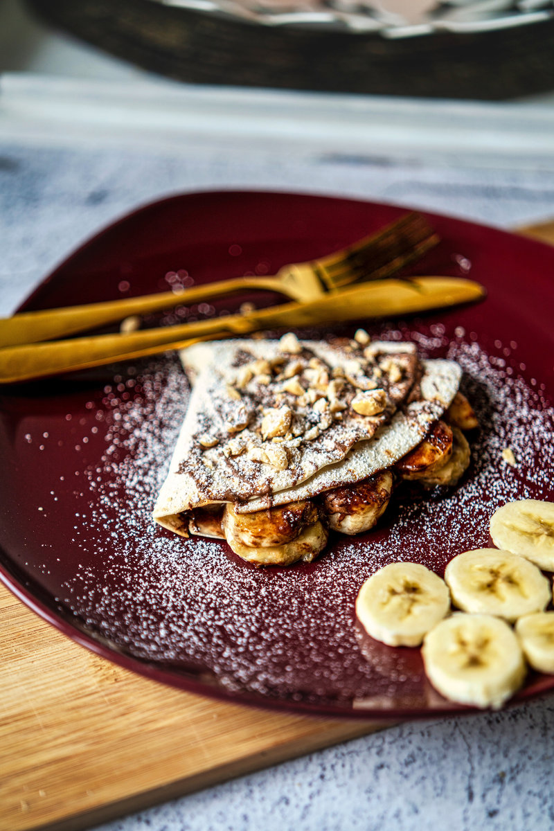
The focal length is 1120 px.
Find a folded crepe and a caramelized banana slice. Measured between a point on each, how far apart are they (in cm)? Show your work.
Folded crepe: at (295, 425), depth ≈ 38.0 cm
Caramelized banana slice: at (284, 551), depth ≈ 36.2 cm
Offset in the image plane ≈ 4.0 cm
Depth offset = 38.0 - 36.2 = 1.8 cm
Straight-line distance = sqrt(offset in the image plane^2 + depth offset^2) = sqrt(4.0^2 + 1.8^2) = 4.4 cm
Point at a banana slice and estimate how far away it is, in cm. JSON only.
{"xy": [474, 660], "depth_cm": 32.0}
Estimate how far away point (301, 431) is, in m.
0.379
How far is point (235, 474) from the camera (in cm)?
37.0
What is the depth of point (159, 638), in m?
0.342
